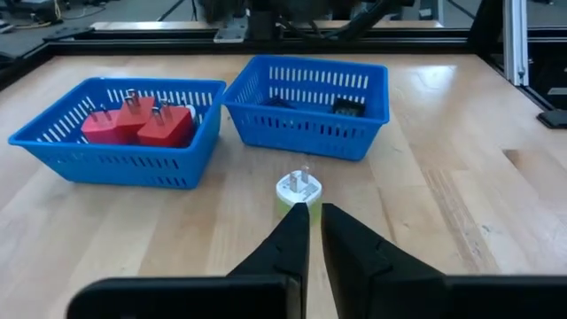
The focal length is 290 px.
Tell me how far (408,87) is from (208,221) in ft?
1.047

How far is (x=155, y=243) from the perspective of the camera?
22.0cm

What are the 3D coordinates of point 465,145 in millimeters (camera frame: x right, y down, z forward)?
(189, -18, 300)

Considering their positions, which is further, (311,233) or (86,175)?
(86,175)

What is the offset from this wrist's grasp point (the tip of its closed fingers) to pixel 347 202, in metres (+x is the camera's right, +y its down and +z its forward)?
(0.043, 0.015, 0.138)

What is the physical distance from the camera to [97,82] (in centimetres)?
29.8

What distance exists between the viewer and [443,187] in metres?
0.258

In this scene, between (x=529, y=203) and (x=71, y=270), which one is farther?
(x=529, y=203)

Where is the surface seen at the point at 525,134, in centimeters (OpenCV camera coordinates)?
(26.4, -3.1, 31.3)

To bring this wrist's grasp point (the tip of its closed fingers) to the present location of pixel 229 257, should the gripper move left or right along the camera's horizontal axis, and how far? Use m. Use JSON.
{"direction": "left", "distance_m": 0.052}

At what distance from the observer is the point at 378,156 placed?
289 millimetres

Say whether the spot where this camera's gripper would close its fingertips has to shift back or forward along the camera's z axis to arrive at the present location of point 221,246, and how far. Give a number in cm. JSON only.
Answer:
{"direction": "forward", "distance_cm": 10.7}

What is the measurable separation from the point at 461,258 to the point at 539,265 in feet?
0.176

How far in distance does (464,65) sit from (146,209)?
48.3 cm

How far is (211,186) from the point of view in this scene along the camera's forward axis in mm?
262

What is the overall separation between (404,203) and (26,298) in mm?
287

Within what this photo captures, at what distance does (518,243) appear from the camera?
0.215 metres

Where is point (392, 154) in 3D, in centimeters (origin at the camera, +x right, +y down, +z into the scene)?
(10.8, -0.8, 29.1)

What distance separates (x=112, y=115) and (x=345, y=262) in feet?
0.921

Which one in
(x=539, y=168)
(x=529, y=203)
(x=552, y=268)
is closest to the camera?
(x=552, y=268)

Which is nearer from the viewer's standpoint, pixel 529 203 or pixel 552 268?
pixel 552 268

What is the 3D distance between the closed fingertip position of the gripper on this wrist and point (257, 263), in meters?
0.050

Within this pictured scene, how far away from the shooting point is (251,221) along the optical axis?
0.766 feet

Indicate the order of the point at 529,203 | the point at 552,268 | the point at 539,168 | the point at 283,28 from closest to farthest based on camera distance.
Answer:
the point at 552,268 < the point at 529,203 < the point at 539,168 < the point at 283,28

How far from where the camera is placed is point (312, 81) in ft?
1.109

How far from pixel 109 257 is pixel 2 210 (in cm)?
12.1

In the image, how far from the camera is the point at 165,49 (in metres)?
0.482
